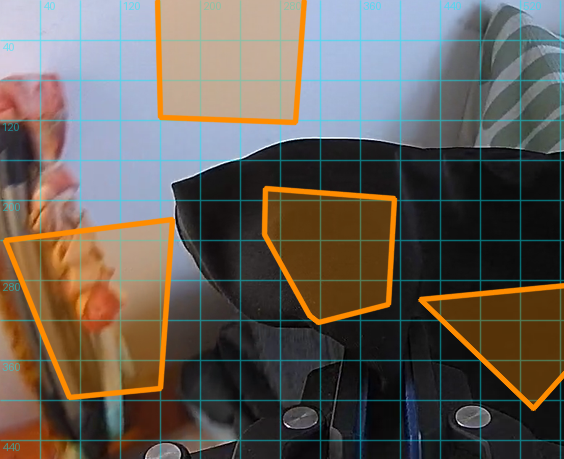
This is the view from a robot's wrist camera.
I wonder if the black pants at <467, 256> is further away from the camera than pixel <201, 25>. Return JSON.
{"answer": false}
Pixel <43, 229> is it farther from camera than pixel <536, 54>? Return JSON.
{"answer": false}
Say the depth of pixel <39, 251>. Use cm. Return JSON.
{"answer_cm": 25}
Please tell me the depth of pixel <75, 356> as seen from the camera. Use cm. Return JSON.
{"answer_cm": 29}
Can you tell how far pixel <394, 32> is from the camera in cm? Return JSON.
{"answer_cm": 42}
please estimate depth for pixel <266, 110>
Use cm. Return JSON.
{"answer_cm": 38}
